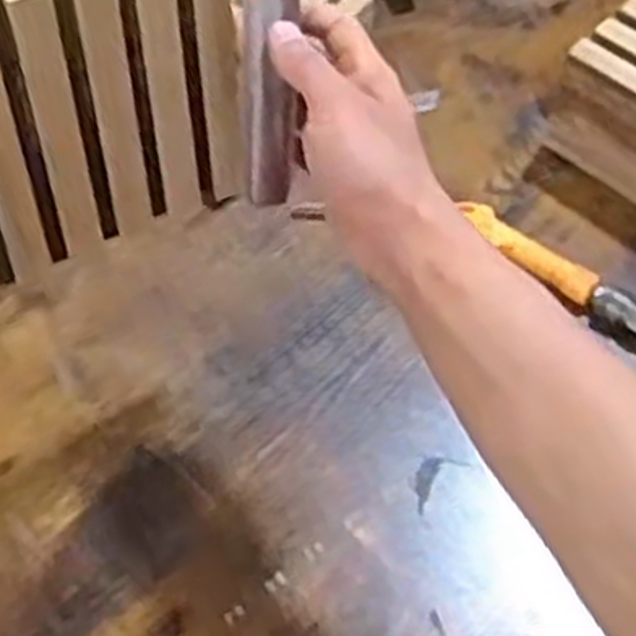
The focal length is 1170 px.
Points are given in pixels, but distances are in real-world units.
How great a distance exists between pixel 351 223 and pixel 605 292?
0.34 meters

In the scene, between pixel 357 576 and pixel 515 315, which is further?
pixel 357 576

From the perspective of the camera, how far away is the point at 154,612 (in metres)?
0.73

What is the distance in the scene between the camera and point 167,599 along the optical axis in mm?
731

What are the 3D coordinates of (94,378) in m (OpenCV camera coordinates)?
(-0.156, 0.042, 0.816)

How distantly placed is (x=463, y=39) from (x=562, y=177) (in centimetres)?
17.2

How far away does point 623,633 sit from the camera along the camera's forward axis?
1.576ft

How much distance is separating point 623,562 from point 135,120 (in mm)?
322

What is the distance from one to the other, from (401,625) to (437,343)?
0.26 m

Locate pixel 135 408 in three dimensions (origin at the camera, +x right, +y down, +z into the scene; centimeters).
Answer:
(-12.6, 6.2, 80.5)

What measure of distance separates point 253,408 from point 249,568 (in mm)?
111

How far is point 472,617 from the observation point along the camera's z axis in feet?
2.38

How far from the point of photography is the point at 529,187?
90.7cm

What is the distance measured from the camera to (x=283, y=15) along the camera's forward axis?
1.855 feet

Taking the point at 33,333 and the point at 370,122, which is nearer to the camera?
the point at 370,122

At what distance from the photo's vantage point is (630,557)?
47.3 cm

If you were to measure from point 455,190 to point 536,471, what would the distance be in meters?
0.44

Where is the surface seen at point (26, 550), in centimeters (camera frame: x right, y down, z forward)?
(-18.6, 14.8, 74.9)

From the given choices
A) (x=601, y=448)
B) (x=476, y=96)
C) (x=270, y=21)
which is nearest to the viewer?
(x=601, y=448)

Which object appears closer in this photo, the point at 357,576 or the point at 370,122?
the point at 370,122

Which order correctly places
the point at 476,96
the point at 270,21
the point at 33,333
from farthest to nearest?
the point at 476,96
the point at 33,333
the point at 270,21

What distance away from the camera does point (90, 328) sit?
2.730 feet

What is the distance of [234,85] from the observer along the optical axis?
61.4 centimetres
